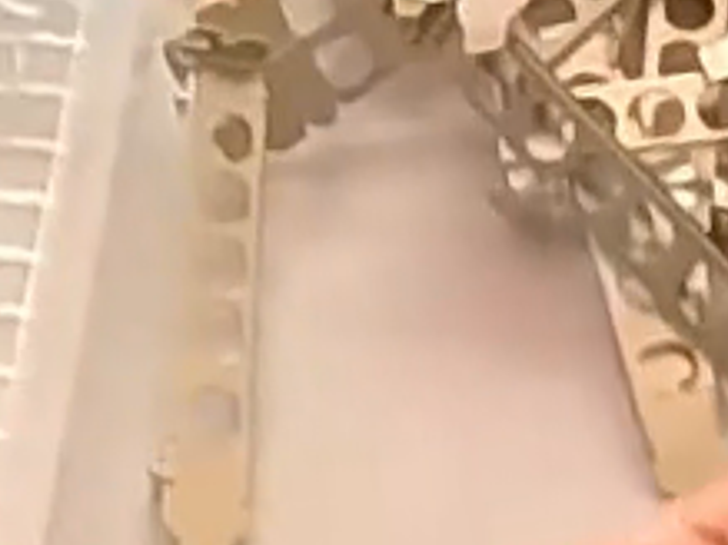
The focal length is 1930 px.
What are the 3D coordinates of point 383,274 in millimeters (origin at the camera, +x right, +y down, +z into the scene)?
(5, 0, 436)

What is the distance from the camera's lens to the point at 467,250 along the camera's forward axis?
43.8cm

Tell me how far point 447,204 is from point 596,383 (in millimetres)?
56

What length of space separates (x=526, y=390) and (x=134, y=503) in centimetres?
8.7

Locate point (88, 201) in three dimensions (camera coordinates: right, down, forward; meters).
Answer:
(-0.057, -0.015, 0.408)

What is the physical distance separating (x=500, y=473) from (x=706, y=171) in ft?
0.284

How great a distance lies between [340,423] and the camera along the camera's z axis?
41.9cm

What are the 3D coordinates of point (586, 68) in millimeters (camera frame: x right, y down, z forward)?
(51, -47, 436)

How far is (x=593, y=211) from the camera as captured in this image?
16.77 inches

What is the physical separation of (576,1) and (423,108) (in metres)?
0.043

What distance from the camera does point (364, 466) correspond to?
414 mm

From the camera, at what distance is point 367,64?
447 millimetres

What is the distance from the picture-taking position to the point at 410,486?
0.411m

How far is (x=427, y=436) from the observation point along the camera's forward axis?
41.7cm

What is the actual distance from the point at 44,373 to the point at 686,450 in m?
0.134

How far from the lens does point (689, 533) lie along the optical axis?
328mm

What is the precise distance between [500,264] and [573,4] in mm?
62

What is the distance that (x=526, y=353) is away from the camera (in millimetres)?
424
